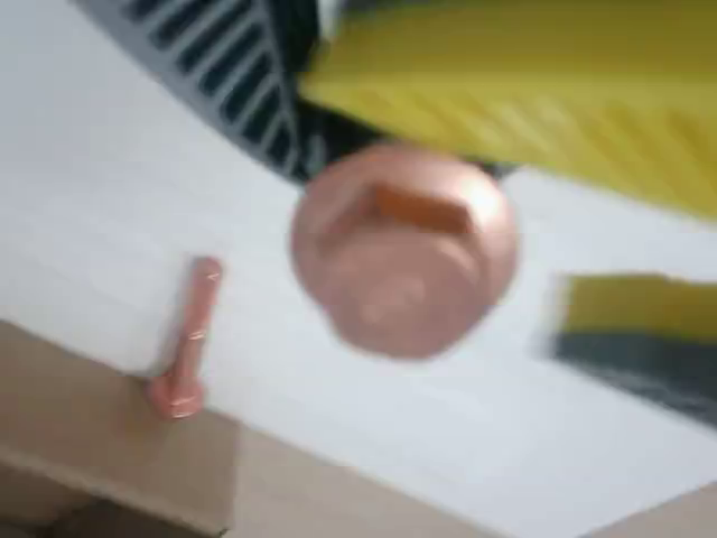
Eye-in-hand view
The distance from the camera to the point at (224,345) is 0.302 m.
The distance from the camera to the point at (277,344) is 0.298 m.
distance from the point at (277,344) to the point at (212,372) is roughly 0.044 m
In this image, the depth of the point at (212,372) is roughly 0.304 m.
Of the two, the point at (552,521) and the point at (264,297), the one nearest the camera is the point at (552,521).
